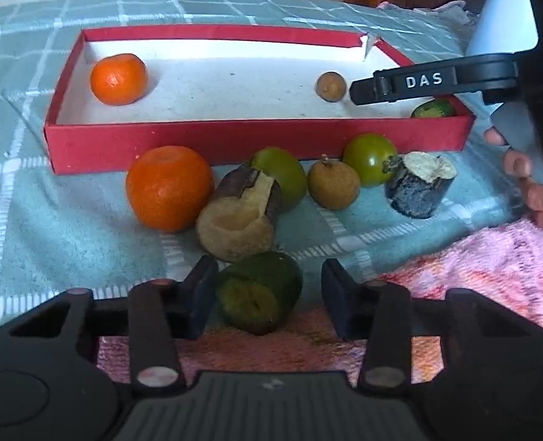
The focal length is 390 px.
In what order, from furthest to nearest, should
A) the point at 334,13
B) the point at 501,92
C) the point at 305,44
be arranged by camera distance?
the point at 334,13 > the point at 305,44 > the point at 501,92

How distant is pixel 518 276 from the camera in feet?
0.572

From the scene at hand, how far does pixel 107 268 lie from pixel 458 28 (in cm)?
97.7

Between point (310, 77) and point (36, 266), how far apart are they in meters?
0.295

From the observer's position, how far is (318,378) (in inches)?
2.55

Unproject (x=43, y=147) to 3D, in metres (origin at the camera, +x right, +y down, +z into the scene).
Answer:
(-0.149, -0.043, 0.217)

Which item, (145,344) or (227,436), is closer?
(227,436)

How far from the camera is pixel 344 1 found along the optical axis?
3.759 feet

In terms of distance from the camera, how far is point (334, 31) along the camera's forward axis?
384mm

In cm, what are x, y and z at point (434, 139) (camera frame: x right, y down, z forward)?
(12.5, -6.0, 27.4)

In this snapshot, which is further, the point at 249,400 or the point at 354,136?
the point at 354,136

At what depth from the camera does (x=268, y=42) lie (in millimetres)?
366

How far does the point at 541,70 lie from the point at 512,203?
119 mm

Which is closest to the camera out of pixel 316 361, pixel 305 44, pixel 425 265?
pixel 316 361

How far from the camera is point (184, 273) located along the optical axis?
0.548 feet

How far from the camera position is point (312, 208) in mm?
217

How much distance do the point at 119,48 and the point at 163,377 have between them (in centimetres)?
34.0

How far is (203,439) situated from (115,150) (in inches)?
7.15

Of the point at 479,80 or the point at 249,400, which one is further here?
the point at 479,80

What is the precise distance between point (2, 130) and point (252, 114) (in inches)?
7.44

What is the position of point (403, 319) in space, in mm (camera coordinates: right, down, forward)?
(30, 24, 85)

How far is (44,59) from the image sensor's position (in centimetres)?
31.5

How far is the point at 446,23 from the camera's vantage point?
0.807m
